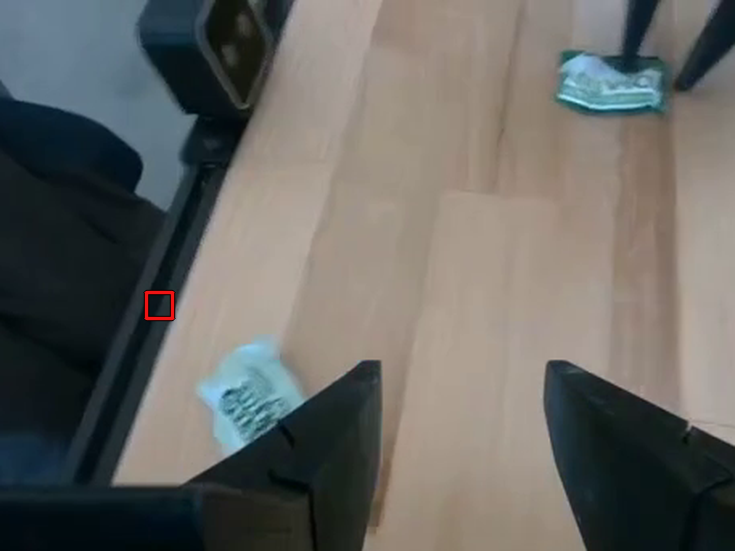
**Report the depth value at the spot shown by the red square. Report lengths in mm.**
205

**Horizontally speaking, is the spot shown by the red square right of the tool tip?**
No.

